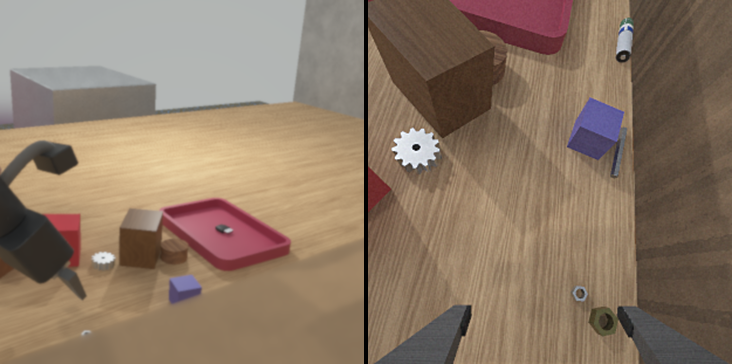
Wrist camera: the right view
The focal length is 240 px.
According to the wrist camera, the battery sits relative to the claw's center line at 18.6 centimeters up.
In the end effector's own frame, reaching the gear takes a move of 8.5 centimeters left, 7.2 centimeters up and 6.8 centimeters forward.
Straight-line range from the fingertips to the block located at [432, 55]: 15.6 centimeters.
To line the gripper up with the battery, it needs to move 9.3 centimeters right.
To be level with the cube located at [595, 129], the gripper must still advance 8.4 centimeters.
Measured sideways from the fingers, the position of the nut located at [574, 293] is 2.5 centimeters right.
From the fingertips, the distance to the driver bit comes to 15.0 centimeters.
